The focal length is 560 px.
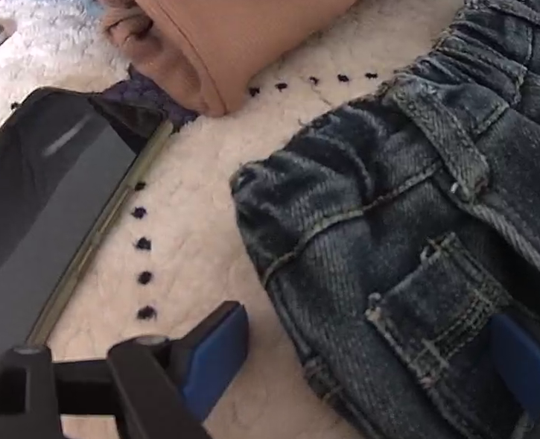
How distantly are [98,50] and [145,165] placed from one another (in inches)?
4.03

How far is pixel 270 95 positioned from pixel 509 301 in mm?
146

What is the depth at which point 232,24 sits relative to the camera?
0.732ft

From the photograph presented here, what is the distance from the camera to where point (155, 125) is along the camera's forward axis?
224 mm

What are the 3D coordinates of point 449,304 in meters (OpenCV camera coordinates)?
(0.047, 0.023, 0.140)

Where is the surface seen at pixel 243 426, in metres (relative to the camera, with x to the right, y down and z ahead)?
(-0.009, 0.057, 0.147)

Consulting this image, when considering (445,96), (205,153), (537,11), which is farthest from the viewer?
(537,11)

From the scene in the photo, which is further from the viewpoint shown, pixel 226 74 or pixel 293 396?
pixel 226 74

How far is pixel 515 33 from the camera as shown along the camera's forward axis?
0.715 feet

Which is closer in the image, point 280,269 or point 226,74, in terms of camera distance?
point 280,269

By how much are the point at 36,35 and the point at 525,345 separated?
0.964 feet

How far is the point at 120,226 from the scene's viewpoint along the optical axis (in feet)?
0.643

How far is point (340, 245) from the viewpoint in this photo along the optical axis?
0.143 metres

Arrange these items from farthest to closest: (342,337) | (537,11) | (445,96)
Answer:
1. (537,11)
2. (445,96)
3. (342,337)

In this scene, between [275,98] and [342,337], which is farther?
[275,98]

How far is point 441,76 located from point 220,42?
92mm

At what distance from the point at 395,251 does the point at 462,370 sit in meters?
0.037

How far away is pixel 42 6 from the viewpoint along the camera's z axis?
0.311 metres

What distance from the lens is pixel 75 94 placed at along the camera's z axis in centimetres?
23.7

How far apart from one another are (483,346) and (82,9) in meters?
0.290

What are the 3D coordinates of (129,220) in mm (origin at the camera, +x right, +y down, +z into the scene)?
(-51, 1, 198)

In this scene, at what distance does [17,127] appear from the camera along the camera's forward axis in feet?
0.737

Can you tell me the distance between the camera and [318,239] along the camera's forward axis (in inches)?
5.56
